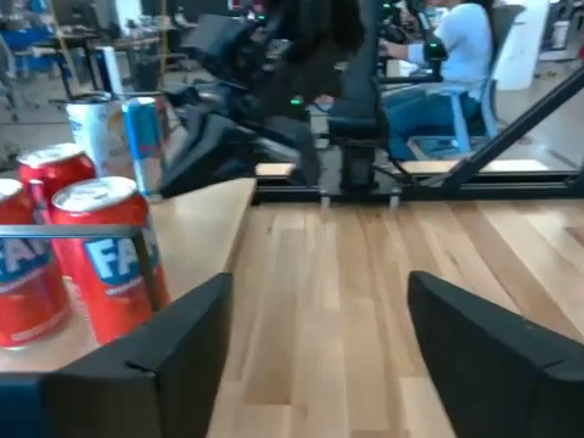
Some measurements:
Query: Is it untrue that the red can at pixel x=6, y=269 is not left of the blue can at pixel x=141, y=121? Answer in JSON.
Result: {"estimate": "yes"}
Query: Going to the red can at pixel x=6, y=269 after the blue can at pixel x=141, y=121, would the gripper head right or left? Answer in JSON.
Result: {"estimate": "left"}
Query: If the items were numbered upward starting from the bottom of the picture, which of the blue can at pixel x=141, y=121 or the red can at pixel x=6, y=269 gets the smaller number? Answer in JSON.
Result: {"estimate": "the red can"}
